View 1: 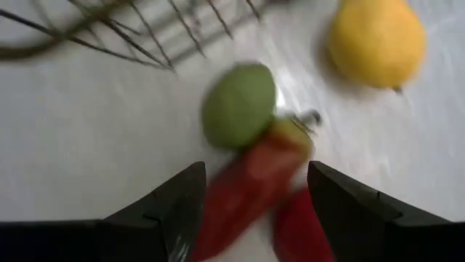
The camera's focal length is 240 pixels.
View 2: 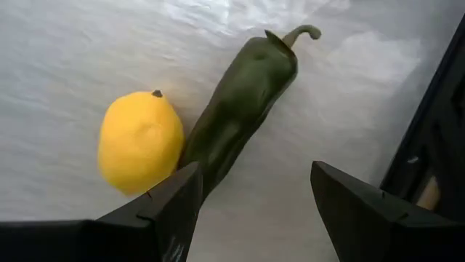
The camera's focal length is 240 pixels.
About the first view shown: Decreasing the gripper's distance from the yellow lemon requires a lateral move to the right.
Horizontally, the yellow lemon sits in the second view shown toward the left.
